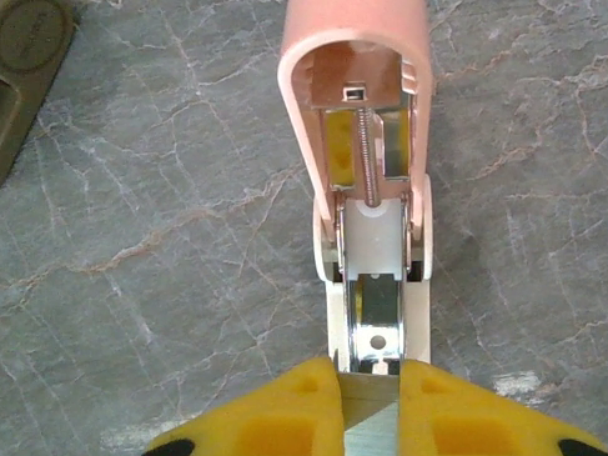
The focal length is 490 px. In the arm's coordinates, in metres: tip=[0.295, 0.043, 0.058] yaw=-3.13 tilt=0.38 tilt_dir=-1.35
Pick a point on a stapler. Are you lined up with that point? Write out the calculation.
Stapler: at (357, 58)
Spot straight below the gripper: (376, 384)
Gap right in the image: about -0.001 m
Gap up in the image: about 0.058 m
Image right, in the arm's axes = (cos(yaw), sin(yaw)) = (cos(-3.13), sin(-3.13)) = (-1.000, -0.012)
Image up, in the arm's axes = (-sin(yaw), cos(yaw)) = (0.012, -1.000)
Move = gap right * image right + gap up * image up = -0.001 * (-1.000, -0.012) + 0.058 * (0.012, -1.000) = (0.002, -0.058) m
Goal = tip + move = (0.295, 0.043) + (0.002, -0.058) = (0.297, -0.015) m
Distance to move = sqrt(0.002^2 + (-0.058)^2) = 0.058 m
Lined up (within 0.02 m)? 0.058 >= 0.02, so no
